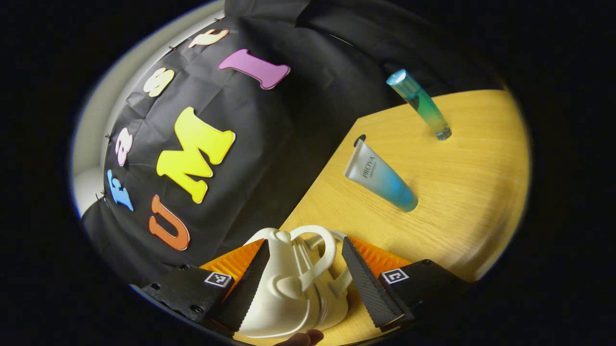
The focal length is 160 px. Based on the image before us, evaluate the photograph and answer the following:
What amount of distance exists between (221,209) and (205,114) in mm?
402

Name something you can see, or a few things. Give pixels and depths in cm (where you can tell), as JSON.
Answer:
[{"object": "white suitcase", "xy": [284, 293]}, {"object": "white-to-blue tube", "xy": [382, 178], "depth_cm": 13.6}, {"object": "slim blue-green bottle", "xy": [419, 103]}, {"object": "wooden table", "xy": [462, 192]}]

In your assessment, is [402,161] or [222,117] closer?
[402,161]

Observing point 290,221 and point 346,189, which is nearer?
point 346,189

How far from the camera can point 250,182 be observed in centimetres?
49.1

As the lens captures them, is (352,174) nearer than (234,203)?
Yes

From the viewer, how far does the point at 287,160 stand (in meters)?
0.505

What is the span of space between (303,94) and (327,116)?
0.124 meters

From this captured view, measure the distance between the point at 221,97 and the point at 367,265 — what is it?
0.629m

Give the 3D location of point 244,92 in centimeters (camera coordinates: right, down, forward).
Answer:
(-22.6, -33.7, 43.7)

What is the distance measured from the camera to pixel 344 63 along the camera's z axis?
45.2 centimetres

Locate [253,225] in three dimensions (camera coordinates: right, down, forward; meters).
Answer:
(-0.202, 0.216, 0.517)

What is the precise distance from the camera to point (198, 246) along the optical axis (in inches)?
19.12

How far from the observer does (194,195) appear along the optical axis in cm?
45.9

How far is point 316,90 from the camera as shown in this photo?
0.482 meters

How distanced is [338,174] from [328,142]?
0.152 m

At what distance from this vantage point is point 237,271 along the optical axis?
0.073 m

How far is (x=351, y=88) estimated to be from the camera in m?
0.496
